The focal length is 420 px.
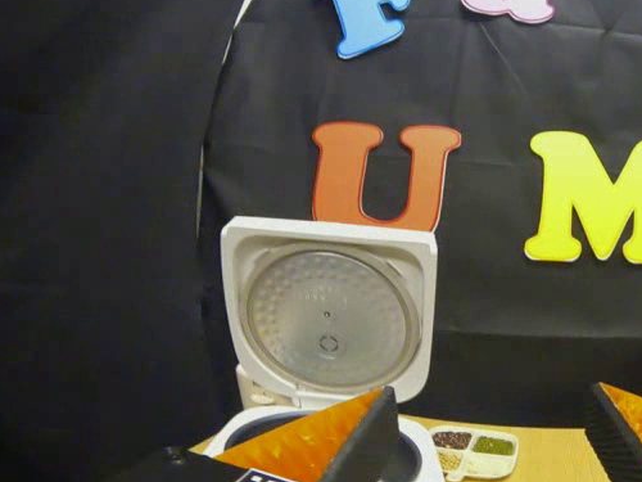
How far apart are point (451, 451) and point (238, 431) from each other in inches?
14.30

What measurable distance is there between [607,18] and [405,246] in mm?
833

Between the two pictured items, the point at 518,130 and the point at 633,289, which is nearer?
the point at 633,289

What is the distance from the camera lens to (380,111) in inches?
34.15

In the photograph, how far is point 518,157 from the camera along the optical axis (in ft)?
2.45

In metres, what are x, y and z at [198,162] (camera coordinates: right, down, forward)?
(-0.309, -0.194, 0.943)

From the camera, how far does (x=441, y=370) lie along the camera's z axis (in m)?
0.79

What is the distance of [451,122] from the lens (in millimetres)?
807

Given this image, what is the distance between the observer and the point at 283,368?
0.47 m

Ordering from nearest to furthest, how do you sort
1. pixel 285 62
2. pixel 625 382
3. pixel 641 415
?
pixel 641 415 < pixel 625 382 < pixel 285 62

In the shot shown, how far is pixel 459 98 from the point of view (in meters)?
0.80

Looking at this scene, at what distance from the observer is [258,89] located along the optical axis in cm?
96.0

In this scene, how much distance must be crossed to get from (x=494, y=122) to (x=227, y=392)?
0.97 m

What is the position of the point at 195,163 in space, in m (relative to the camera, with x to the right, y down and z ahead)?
(-0.313, -0.190, 0.937)

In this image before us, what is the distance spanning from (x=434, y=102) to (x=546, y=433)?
803mm

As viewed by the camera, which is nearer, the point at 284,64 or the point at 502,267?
the point at 502,267

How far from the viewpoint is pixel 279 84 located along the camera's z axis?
3.117 feet

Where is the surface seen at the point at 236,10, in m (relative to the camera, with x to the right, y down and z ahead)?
(-0.305, -0.658, 0.944)

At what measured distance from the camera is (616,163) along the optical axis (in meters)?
0.66

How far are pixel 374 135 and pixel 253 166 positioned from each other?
0.976 feet

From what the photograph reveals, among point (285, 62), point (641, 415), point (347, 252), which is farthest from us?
point (285, 62)

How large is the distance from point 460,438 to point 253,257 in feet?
1.60

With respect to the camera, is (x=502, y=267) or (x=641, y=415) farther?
(x=502, y=267)
